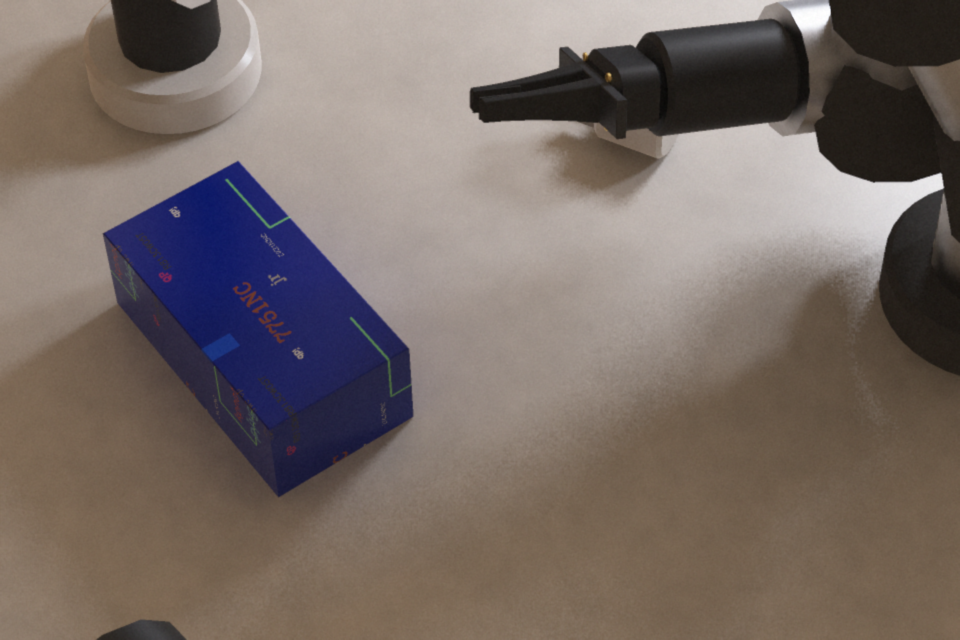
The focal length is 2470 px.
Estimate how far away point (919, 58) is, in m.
1.22
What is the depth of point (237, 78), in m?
1.53
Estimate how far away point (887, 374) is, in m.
1.42
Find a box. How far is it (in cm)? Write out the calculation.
Position in the image: (260, 327)
Opposite edges: (160, 202), (363, 446)
Span in the image = √((363 - 160)² + (446 - 202)²) = 317 px
Actual span ≈ 18.5 cm
Depth = focal length · actual span / span in the image = 2470 · 18.5 / 317 = 144.1 cm
